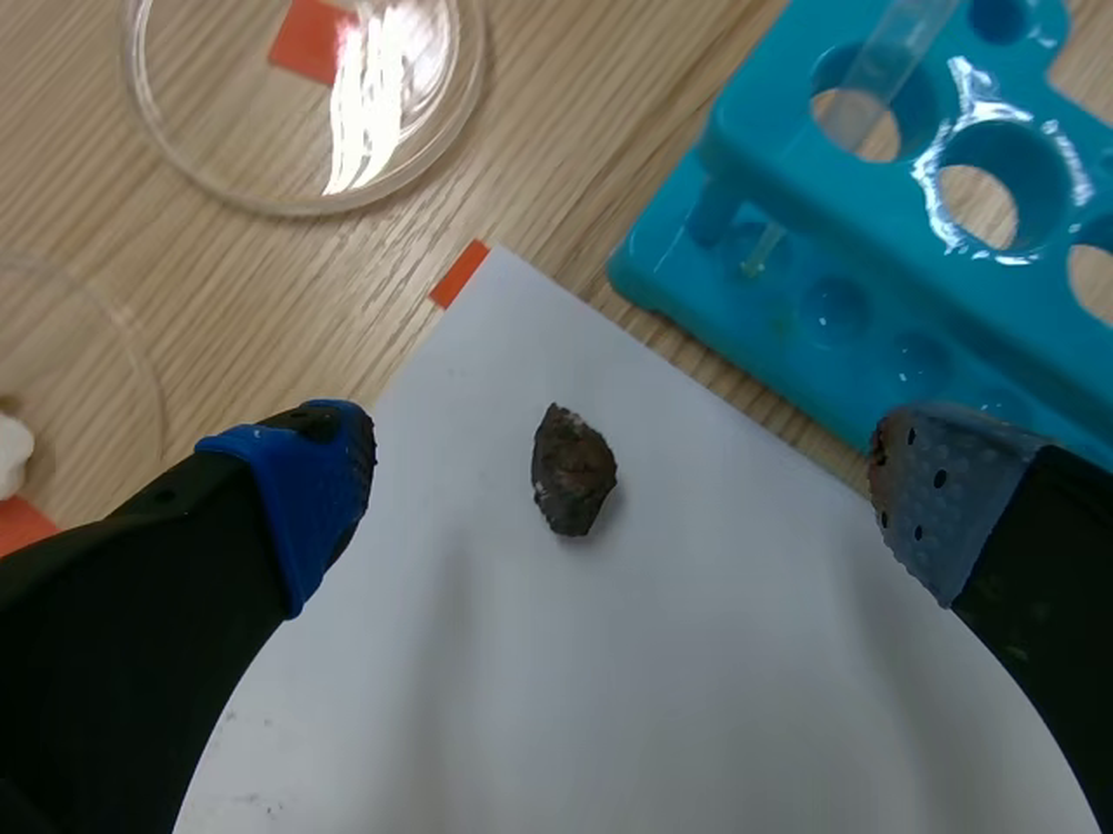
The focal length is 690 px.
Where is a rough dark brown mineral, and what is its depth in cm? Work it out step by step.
Location: (574, 459)
Endpoints: (543, 513), (592, 429)
Span in pixels = √((592 - 543)² + (513 - 429)²) = 97 px
True span ≈ 2.1 cm
Depth = focal length · true span / span in pixels = 690 · 2.1 / 97 = 14.9 cm
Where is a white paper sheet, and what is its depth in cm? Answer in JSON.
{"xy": [724, 664], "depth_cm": 15.6}
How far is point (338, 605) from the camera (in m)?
0.157
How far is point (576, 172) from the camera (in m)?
0.171
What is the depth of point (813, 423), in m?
0.163
